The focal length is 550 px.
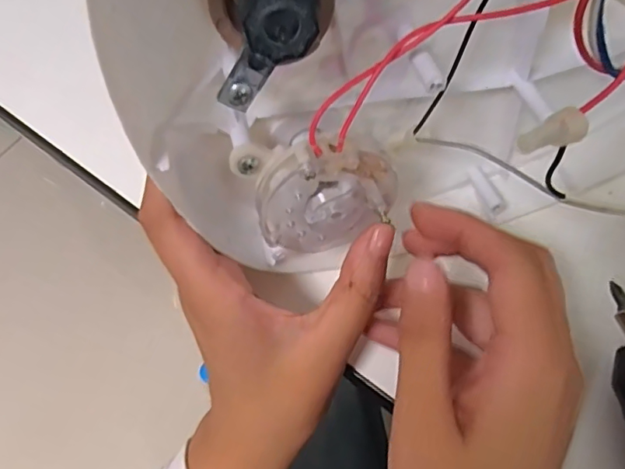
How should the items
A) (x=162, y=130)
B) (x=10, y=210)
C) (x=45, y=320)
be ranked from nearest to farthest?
(x=162, y=130), (x=10, y=210), (x=45, y=320)

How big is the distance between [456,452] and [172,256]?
114mm

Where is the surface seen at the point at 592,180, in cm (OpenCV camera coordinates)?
(13.1, -2.5, 25.6)

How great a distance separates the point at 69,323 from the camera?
139.6 centimetres

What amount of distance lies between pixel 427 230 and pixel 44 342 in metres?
1.412

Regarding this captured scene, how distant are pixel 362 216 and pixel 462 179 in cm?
7.5

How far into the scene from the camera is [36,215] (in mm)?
1260

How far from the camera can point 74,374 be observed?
1.435 metres

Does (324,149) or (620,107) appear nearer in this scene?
(324,149)

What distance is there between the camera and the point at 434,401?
0.565 feet

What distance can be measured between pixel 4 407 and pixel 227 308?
4.695 ft

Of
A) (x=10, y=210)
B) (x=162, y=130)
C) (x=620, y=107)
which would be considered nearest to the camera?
(x=162, y=130)

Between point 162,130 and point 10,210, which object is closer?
point 162,130

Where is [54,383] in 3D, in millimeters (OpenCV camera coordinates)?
(-669, 387, 1416)

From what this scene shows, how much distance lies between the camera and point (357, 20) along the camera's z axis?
178 millimetres

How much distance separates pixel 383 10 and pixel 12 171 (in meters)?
1.201

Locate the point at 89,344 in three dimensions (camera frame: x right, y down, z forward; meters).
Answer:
(-0.584, 0.288, 1.435)

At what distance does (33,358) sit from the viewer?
4.507 ft

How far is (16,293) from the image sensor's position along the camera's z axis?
1298mm

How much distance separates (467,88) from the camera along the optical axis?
0.212m

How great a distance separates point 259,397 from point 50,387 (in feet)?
4.621

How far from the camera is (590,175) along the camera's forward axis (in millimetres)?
256
